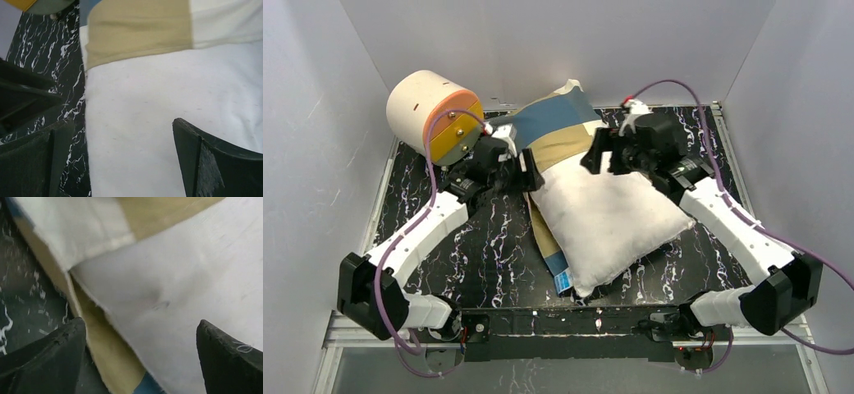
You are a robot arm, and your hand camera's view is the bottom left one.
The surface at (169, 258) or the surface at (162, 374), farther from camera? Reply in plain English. The surface at (162, 374), it's more distant.
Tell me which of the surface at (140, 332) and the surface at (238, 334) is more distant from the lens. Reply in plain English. I think the surface at (140, 332).
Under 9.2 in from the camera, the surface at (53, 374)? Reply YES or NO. YES.
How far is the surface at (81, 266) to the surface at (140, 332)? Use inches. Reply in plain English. 2.9 in
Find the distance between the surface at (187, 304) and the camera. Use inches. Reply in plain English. 7.2 in, roughly.
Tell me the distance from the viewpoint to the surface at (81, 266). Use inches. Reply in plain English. Looks like 8.0 in.
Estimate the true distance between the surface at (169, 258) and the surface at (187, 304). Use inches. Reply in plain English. Just about 1.4 in.
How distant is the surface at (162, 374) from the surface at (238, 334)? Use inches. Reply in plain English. I'd say 3.3 in.
